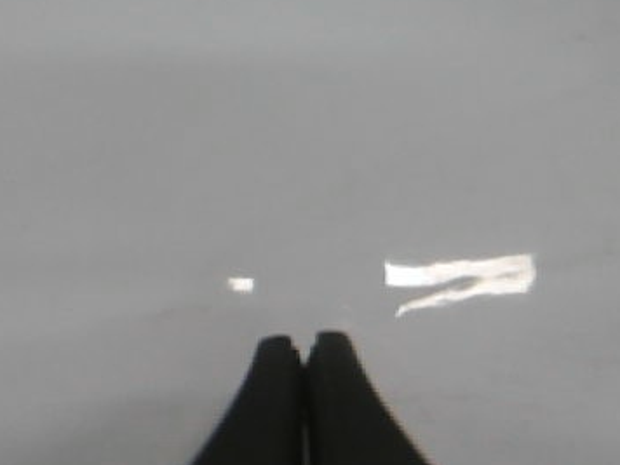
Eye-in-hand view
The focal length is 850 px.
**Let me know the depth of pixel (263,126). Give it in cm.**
16.9 centimeters.

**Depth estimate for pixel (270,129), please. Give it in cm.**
16.9 centimeters.

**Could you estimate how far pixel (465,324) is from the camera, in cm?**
17.0 centimeters.

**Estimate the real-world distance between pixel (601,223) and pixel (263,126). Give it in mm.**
69 millimeters.

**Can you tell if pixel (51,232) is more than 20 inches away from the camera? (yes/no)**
No.

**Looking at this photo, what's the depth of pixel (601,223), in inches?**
6.7 inches.

